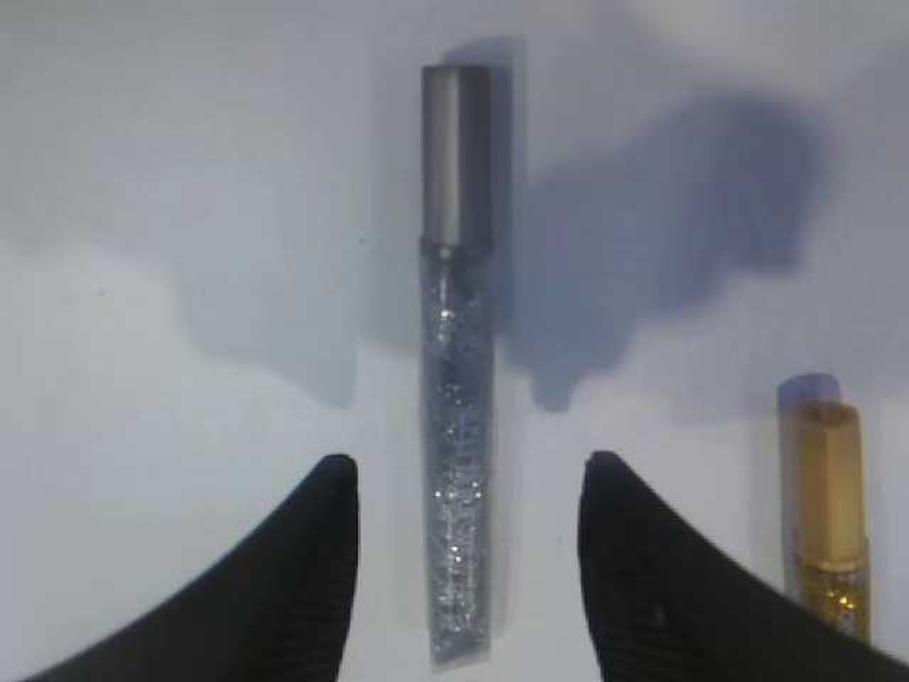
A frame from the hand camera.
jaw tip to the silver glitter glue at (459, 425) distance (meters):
0.025
